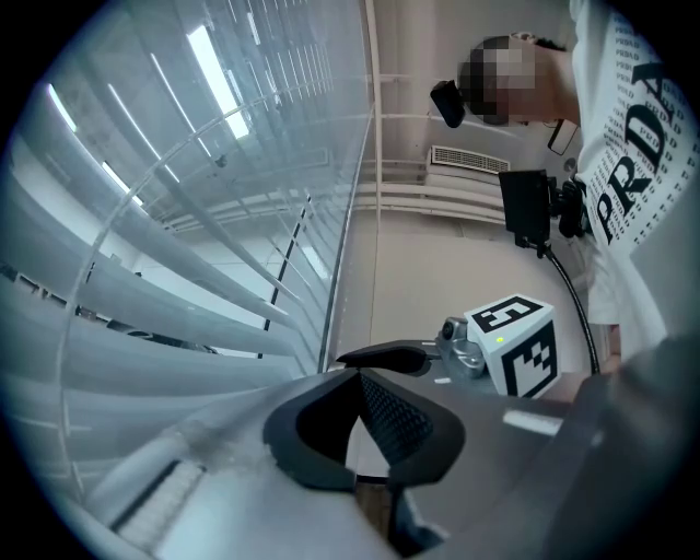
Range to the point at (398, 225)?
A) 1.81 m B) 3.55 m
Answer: A) 1.81 m
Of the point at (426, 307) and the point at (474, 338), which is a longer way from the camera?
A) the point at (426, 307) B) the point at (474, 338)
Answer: A) the point at (426, 307)
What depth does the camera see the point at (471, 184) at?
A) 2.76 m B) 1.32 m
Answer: B) 1.32 m
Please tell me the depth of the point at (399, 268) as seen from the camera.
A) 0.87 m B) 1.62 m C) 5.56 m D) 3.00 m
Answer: B) 1.62 m
